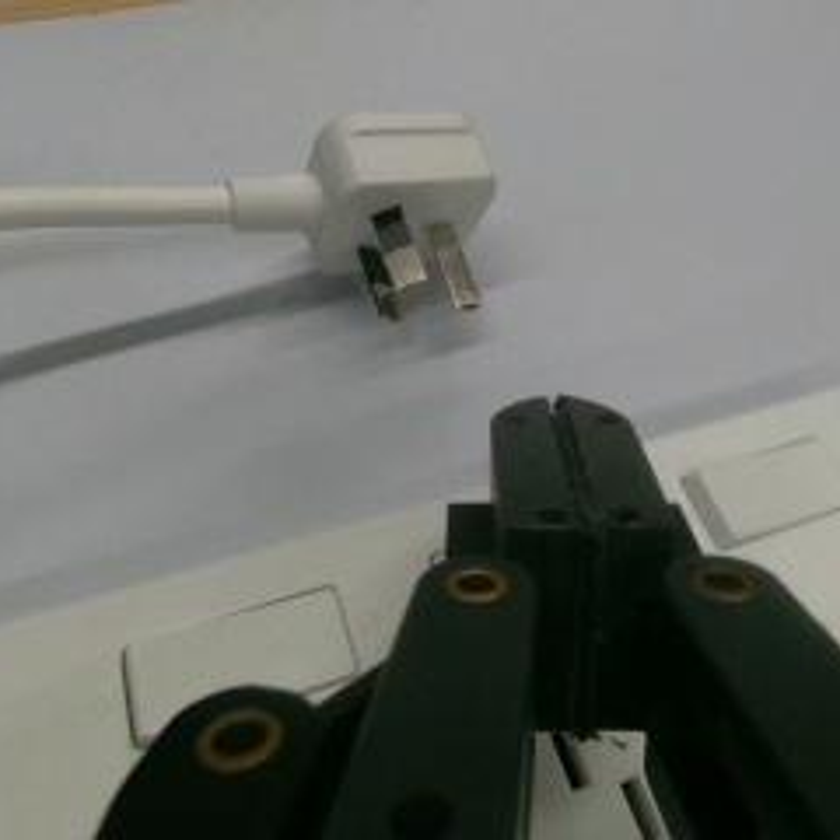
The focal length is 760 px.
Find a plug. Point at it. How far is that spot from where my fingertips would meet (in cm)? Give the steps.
Where the fingertips would meet: pixel (541, 470), depth ~ 11.4 cm
Plug: pixel (386, 201), depth ~ 14.9 cm
Forward = object depth - fingertip depth = 14.9 - 11.4 = 3.5 cm
Right of the fingertips ~ -2.7 cm
Down from the fingertips ~ -5.0 cm
Total distance = sqrt(forward**2 + right**2 + down**2) = sqrt(3.5**2 + (-2.7)**2 + (-5.0)**2) = 6.7 cm
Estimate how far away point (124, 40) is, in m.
0.21
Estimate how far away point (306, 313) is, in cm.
16.9
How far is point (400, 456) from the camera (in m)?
0.15
